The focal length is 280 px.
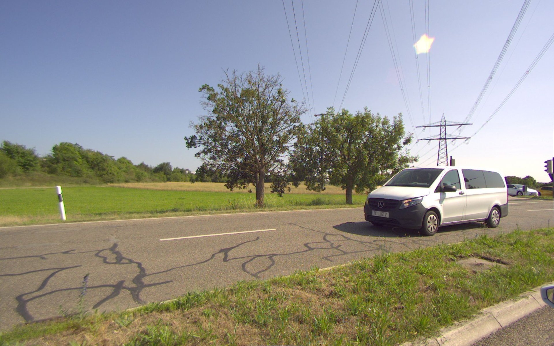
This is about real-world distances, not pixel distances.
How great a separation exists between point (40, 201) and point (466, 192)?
25607 mm

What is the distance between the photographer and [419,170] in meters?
9.81

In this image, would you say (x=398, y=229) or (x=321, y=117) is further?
(x=321, y=117)

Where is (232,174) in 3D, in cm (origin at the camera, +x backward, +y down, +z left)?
(-1513, -5, 246)

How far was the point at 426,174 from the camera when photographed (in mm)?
9475

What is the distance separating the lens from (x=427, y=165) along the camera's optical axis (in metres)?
9.11

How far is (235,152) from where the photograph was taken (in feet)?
48.4

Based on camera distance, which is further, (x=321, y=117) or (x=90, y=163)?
(x=90, y=163)

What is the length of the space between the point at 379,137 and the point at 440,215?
11.1 metres

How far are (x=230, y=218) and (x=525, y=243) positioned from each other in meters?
7.43

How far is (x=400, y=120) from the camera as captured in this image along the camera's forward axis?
17.2 m

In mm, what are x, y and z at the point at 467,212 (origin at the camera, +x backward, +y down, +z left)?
(-8337, 1043, -5527)

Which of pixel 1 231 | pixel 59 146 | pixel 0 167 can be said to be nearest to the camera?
pixel 1 231

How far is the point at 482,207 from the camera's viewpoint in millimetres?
8691

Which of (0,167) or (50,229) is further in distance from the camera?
(0,167)

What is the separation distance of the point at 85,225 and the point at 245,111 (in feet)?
32.1

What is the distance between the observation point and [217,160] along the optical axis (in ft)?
43.9

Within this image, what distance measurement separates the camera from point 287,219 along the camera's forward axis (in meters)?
9.22

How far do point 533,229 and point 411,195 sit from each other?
10.3ft

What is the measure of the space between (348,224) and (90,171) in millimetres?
82214

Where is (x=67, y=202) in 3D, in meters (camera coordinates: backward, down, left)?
(-20.10, 1.88, 15.00)

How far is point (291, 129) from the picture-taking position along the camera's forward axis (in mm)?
16750

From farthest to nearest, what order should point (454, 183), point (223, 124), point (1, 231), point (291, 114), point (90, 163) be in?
1. point (90, 163)
2. point (223, 124)
3. point (291, 114)
4. point (454, 183)
5. point (1, 231)
